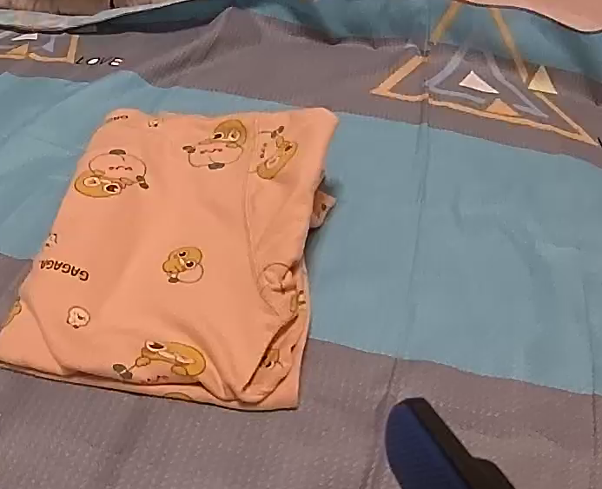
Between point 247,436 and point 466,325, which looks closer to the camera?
point 247,436

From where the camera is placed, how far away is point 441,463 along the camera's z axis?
3.64 inches

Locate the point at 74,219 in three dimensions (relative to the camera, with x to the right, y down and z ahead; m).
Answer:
(-0.136, -0.016, 0.302)

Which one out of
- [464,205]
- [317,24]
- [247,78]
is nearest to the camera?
[464,205]

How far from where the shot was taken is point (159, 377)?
25.6 cm

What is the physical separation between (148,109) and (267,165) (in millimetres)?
196

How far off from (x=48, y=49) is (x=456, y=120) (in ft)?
1.570

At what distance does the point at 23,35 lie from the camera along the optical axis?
614 mm

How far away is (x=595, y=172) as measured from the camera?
0.434 meters

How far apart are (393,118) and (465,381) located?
10.38 inches

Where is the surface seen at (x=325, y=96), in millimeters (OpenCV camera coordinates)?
(26, -138, 493)

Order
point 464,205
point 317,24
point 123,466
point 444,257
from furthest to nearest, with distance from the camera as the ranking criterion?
point 317,24, point 464,205, point 444,257, point 123,466

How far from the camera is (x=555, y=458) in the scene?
0.813ft

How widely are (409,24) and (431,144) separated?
0.186 m

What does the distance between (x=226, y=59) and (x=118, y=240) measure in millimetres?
306

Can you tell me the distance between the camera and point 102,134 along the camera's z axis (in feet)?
1.193

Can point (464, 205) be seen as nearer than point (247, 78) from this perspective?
Yes

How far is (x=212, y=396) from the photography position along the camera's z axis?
260mm

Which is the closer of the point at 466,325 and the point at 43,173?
the point at 466,325

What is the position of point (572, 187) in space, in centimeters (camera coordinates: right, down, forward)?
(23.5, -4.8, 41.5)

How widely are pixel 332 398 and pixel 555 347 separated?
0.476 feet

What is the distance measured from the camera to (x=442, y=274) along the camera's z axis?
1.109 ft

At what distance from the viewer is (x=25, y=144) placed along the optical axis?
16.55 inches
